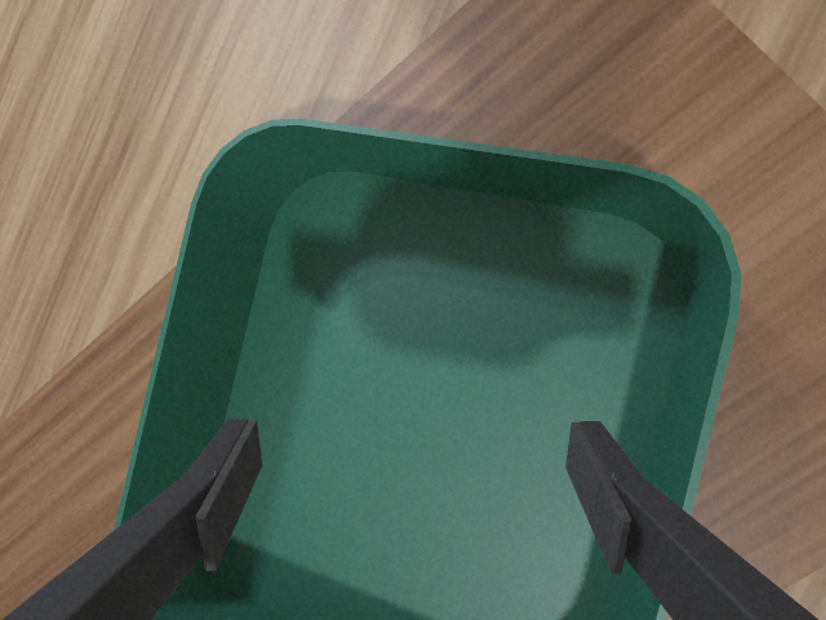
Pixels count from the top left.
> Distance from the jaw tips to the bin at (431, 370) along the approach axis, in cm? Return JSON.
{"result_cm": 7.4}
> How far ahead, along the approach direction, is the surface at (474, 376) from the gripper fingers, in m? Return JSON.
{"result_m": 0.069}
